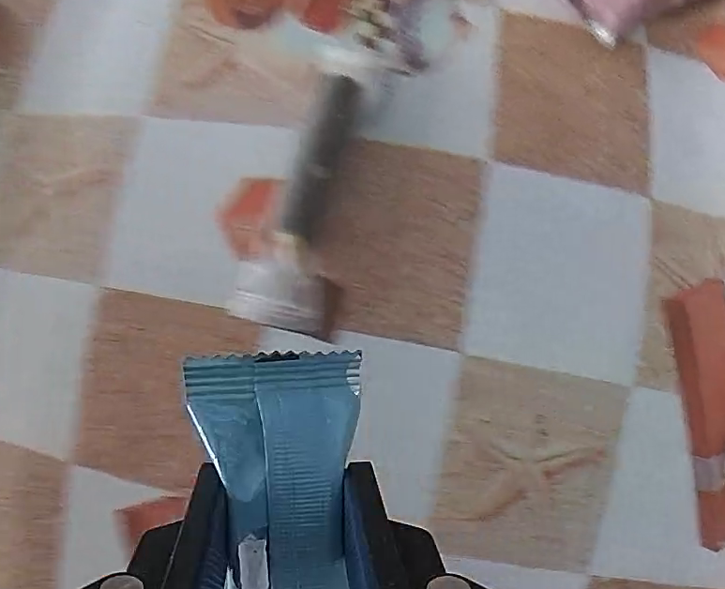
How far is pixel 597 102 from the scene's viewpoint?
192 millimetres

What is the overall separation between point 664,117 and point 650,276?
61 millimetres

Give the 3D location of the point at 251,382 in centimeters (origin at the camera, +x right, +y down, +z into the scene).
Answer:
(-2.2, 1.8, 11.5)

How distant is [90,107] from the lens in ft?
0.665

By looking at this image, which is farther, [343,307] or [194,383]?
[343,307]

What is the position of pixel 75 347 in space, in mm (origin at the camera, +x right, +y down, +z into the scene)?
(-104, 19, 192)

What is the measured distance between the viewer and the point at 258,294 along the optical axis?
190 millimetres

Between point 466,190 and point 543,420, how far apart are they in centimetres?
8.0

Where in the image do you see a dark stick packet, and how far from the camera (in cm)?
[319, 178], 18.9 cm

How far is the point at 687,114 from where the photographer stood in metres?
0.189

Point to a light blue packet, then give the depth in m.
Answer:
(291, 535), 0.106 m

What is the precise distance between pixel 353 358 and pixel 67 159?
15.3 centimetres

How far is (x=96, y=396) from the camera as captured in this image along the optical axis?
0.621ft

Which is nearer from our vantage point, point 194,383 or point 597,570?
point 194,383

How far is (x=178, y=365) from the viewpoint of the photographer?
0.189 meters

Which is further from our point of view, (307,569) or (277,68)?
(277,68)

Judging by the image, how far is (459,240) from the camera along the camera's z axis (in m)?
0.189

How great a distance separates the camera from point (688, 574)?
6.63 inches

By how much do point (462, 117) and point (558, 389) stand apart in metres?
0.097
